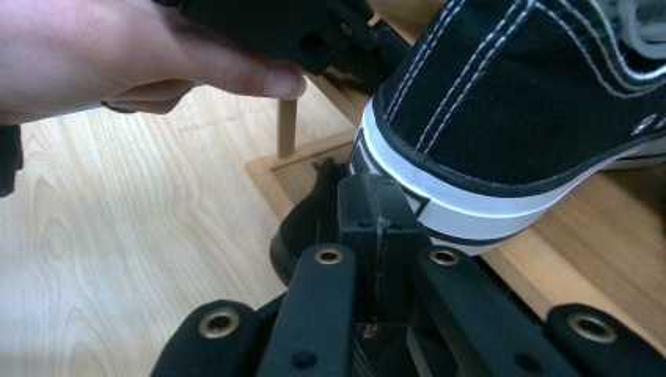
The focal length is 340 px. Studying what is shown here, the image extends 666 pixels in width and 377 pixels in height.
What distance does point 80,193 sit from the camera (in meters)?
0.33

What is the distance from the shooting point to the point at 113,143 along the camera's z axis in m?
0.38

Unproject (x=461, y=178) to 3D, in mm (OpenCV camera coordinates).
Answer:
(44, -4, 116)

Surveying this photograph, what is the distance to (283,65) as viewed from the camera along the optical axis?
0.13 meters

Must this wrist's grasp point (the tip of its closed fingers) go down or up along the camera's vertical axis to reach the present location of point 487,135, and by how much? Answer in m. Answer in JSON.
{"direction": "up", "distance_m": 0.025}

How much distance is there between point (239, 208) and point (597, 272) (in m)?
0.29

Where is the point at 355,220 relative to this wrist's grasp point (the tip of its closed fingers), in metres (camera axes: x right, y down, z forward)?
(-0.003, 0.000, -0.027)

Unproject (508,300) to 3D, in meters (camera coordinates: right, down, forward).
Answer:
(0.032, 0.020, 0.061)

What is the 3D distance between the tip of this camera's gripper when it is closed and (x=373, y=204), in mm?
20

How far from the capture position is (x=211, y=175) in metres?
0.37

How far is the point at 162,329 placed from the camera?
263 millimetres

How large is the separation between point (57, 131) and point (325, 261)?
0.44 metres

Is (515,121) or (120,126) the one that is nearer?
(515,121)

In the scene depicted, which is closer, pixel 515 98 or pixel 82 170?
pixel 515 98

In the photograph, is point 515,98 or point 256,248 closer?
point 515,98

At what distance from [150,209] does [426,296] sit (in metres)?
0.33

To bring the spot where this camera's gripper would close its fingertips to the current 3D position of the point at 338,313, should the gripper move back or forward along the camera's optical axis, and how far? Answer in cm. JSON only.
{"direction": "back", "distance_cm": 5.4}

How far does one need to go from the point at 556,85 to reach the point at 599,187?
0.300 ft

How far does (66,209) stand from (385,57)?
1.075ft

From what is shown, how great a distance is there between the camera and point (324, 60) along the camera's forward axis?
0.13 meters

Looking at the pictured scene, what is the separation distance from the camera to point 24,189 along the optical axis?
324mm

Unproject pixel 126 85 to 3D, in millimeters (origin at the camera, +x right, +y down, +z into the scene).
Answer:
(-72, -37, 120)

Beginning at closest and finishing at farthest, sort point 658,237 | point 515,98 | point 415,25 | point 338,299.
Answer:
1. point 338,299
2. point 515,98
3. point 658,237
4. point 415,25

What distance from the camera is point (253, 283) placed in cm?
29.8

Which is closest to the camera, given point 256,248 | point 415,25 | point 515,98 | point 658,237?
point 515,98

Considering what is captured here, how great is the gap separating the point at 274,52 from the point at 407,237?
0.265 ft

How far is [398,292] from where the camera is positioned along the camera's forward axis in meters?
0.08
